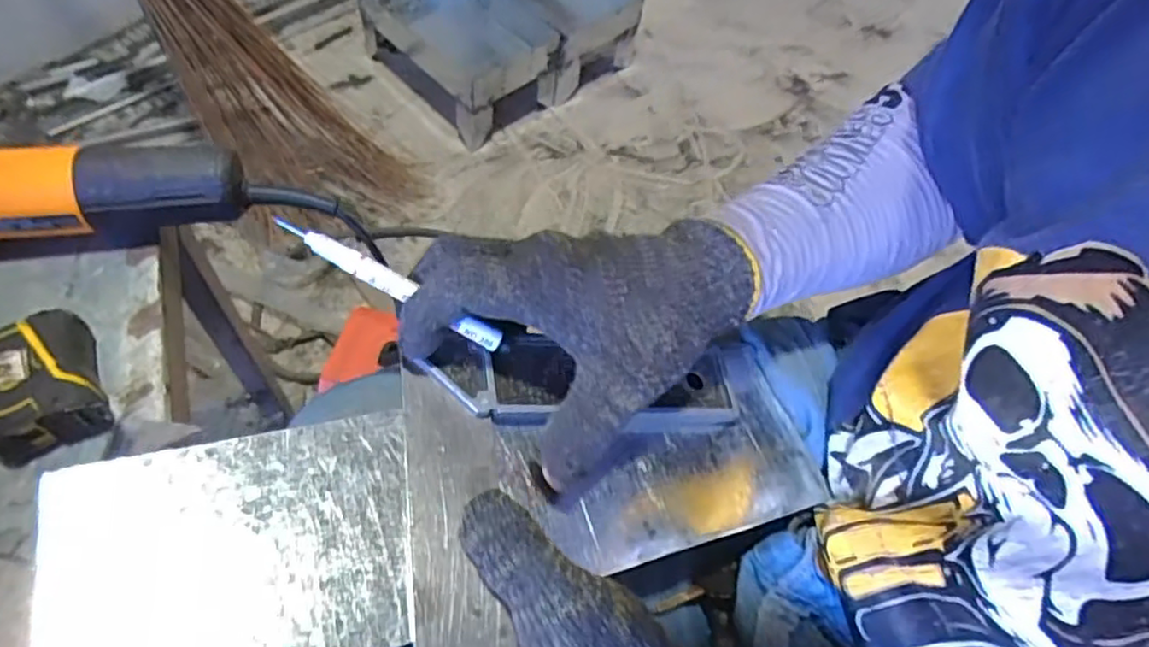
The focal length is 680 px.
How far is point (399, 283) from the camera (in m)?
0.322
